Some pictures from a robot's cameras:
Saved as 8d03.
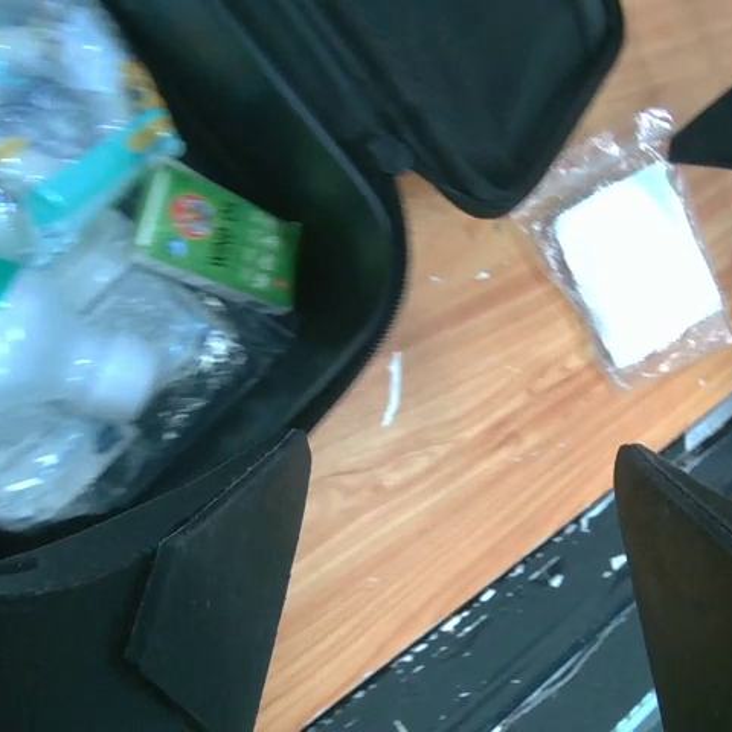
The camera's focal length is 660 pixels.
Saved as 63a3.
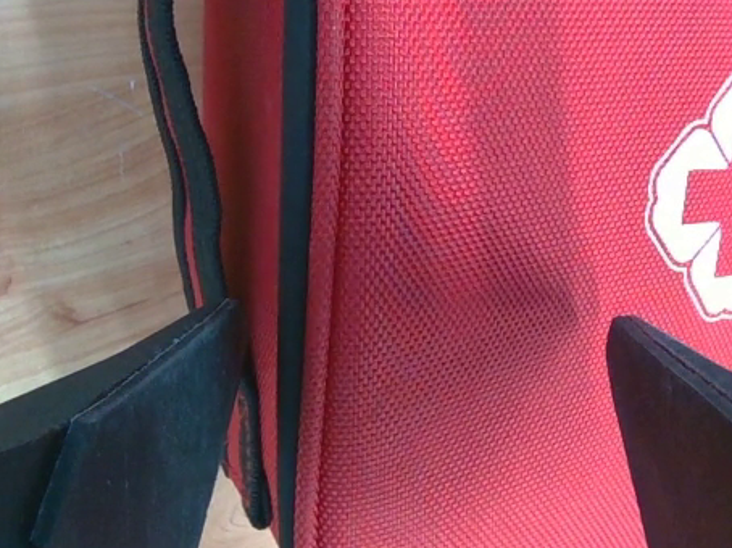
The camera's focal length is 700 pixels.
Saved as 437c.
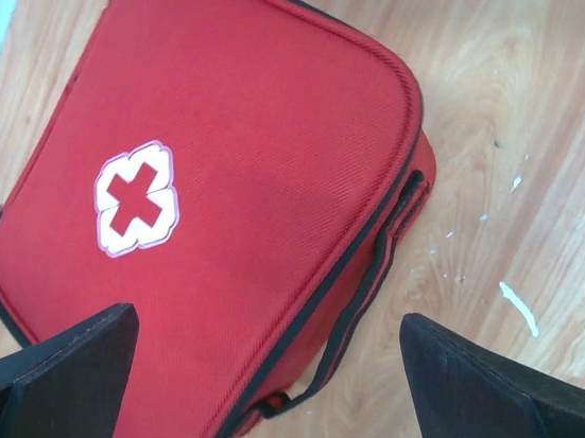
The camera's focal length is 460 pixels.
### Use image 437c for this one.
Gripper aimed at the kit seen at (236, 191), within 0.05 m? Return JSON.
{"estimate": true}

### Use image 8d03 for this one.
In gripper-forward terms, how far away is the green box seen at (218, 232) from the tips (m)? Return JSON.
{"estimate_m": 0.098}

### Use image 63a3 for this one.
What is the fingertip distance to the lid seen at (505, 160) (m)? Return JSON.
{"estimate_m": 0.039}

